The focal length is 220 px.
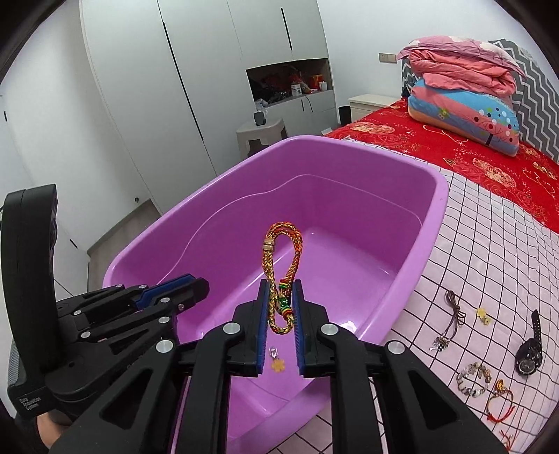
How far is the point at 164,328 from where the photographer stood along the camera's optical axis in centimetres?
9.6

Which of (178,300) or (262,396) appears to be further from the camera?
(262,396)

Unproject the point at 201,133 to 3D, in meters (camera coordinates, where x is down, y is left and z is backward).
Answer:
(-0.740, 0.566, -1.322)

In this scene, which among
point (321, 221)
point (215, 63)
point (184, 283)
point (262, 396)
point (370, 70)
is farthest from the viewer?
point (370, 70)

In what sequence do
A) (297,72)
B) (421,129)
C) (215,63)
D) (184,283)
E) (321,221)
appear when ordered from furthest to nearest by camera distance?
(297,72), (215,63), (421,129), (321,221), (184,283)

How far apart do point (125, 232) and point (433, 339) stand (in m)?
2.131

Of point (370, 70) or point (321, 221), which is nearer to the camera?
point (321, 221)

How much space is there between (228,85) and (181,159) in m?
0.641

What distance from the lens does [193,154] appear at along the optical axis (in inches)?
53.82

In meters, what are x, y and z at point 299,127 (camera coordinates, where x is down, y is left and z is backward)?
(-1.060, -0.181, -1.870)

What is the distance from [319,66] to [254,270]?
2.383 meters

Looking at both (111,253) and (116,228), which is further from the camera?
(116,228)

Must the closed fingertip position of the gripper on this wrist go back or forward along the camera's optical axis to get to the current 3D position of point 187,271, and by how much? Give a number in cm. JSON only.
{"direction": "forward", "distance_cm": 14.9}

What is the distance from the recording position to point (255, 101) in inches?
59.61

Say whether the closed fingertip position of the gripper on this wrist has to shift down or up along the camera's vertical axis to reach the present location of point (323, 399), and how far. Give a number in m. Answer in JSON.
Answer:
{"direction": "down", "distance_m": 0.045}

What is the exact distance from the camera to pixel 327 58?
160.4 cm

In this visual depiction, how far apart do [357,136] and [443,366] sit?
2.615 ft

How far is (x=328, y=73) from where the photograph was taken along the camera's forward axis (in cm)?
174.6

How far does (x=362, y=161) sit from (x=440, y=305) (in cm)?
25.6

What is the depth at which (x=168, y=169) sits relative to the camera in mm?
1297

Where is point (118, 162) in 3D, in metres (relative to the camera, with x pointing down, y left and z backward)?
(-0.669, 1.442, -1.419)

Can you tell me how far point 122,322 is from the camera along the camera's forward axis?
0.298ft

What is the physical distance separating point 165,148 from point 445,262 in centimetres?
154.9

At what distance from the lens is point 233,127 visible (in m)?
1.454

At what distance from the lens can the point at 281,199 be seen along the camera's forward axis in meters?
0.349

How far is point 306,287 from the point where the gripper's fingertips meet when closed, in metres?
0.220

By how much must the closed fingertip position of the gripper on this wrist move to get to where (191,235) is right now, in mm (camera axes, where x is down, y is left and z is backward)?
(-40, 119, -137)
